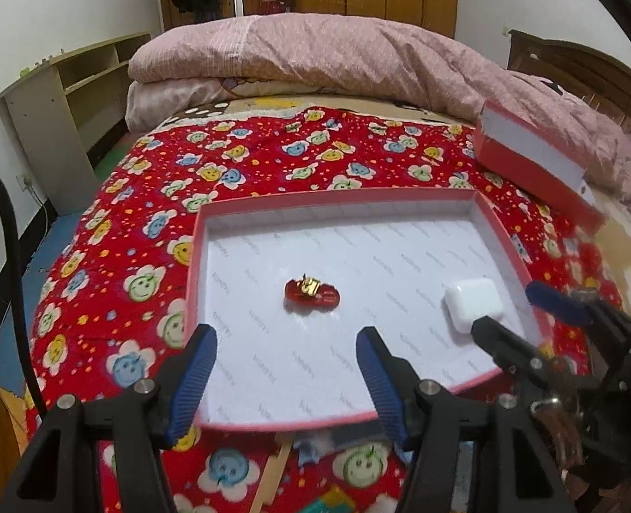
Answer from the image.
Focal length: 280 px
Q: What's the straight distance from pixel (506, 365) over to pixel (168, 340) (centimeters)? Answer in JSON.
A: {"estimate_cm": 21.4}
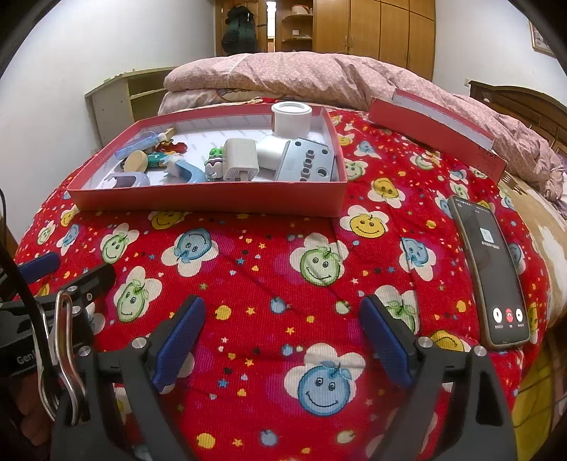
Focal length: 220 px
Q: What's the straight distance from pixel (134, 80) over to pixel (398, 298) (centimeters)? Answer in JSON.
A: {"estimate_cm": 168.1}
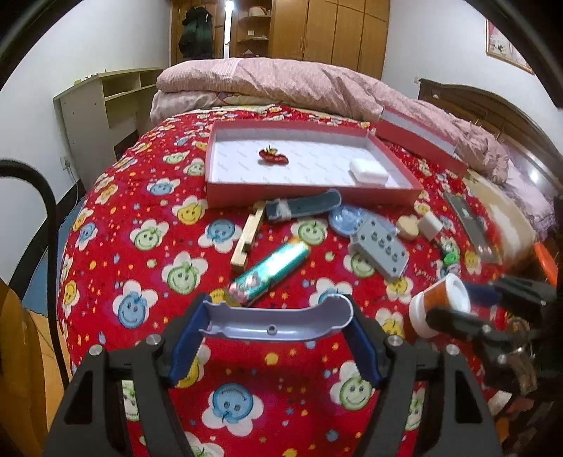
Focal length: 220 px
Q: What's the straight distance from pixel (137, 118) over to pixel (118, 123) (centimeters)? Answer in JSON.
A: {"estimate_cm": 36.2}
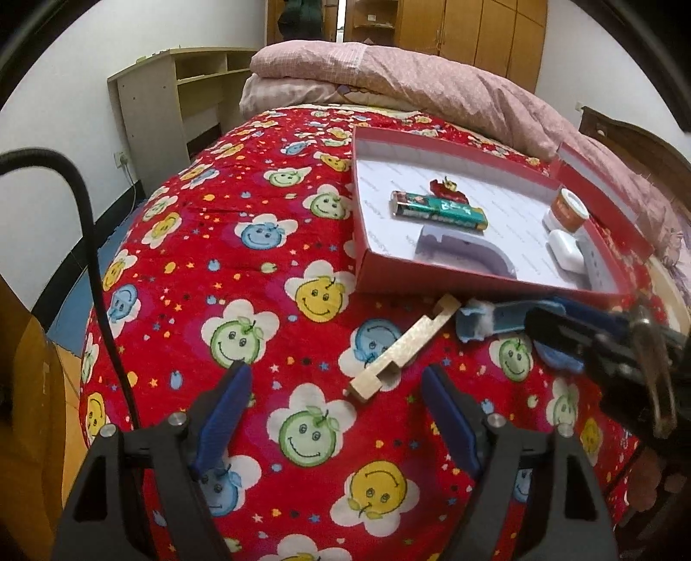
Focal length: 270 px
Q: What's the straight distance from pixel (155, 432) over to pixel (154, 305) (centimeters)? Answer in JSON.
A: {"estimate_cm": 9.5}
